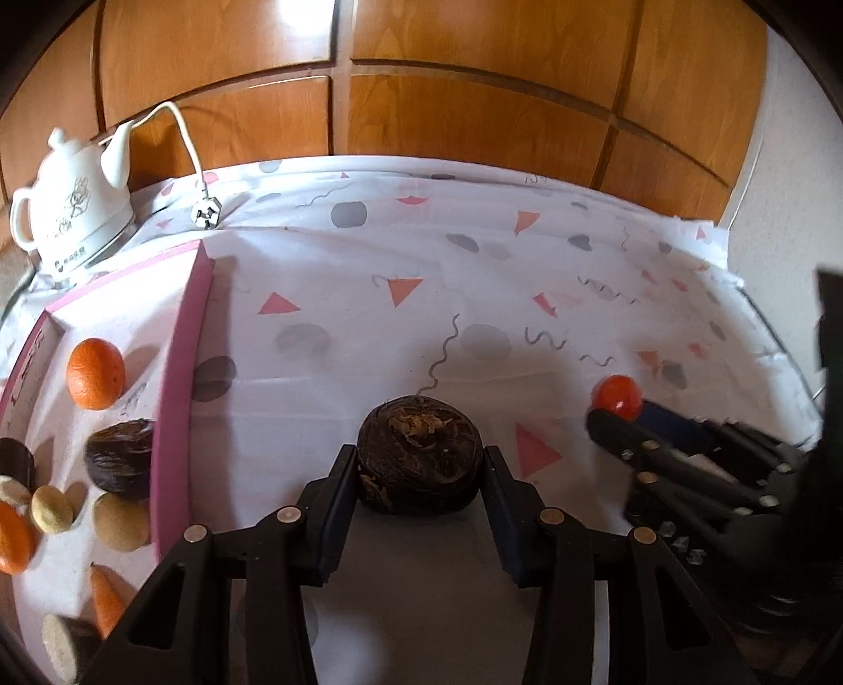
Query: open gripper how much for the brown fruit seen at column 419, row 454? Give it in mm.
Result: 43 millimeters
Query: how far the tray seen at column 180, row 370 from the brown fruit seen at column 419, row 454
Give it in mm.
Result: 115 millimeters
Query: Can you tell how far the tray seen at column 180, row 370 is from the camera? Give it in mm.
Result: 121 millimeters
